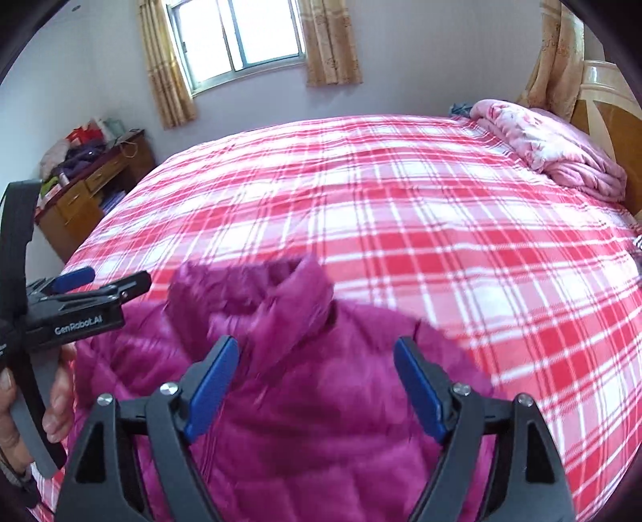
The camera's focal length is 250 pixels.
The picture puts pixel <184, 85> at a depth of 51 inches.
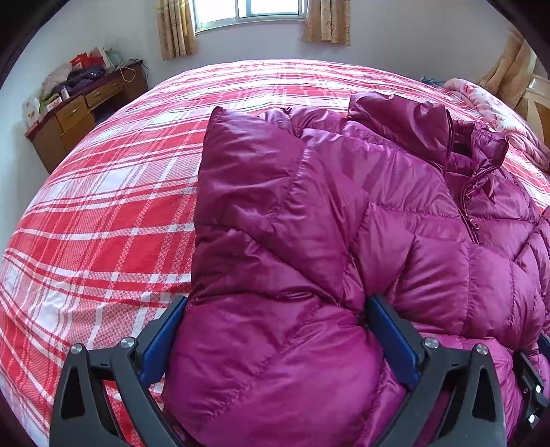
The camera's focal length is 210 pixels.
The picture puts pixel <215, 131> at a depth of 4 inches.
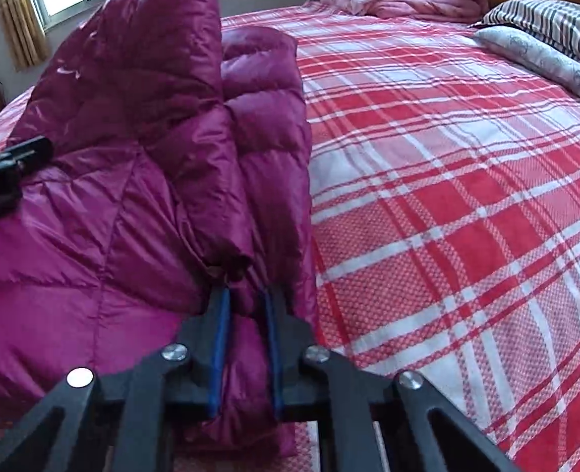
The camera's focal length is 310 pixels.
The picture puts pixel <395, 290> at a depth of 6 inches.
